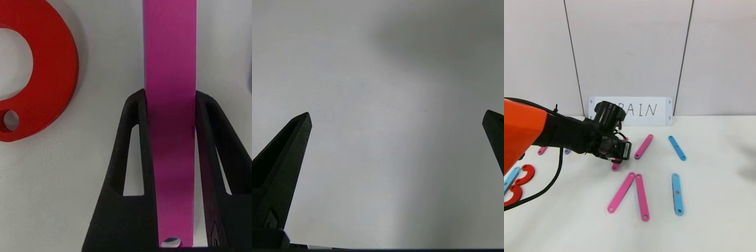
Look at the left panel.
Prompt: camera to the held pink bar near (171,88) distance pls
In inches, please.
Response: It's 4.5 in away.

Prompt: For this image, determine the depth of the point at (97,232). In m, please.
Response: It's about 0.072 m away.

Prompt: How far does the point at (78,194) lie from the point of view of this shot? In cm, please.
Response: 14.1 cm.

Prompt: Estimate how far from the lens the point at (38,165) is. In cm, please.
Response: 14.0 cm.

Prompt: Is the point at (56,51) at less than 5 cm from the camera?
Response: No

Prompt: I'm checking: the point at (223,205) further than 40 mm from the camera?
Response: Yes

